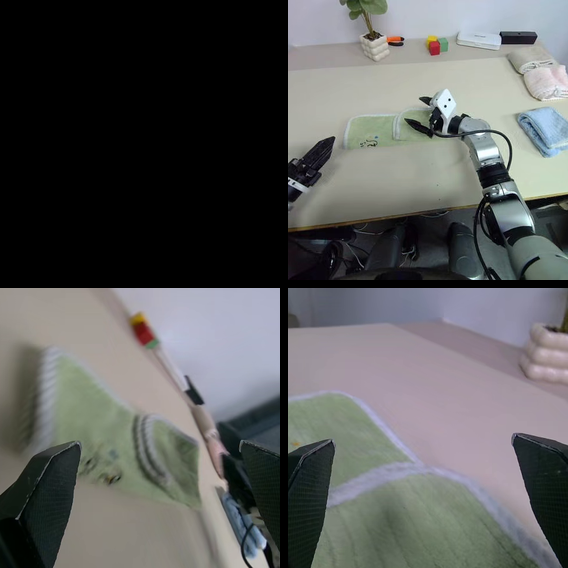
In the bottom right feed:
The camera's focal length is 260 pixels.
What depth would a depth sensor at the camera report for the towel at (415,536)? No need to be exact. 6 inches
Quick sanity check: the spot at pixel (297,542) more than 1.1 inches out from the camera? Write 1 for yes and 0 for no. 1
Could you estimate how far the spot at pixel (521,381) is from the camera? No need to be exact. 18 inches
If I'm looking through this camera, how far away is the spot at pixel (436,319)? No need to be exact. 32 inches
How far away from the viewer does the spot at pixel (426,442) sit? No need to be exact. 10 inches
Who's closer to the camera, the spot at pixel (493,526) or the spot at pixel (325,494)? The spot at pixel (325,494)
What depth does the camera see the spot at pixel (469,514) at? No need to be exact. 7 inches
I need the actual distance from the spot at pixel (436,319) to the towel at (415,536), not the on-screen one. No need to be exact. 30 inches
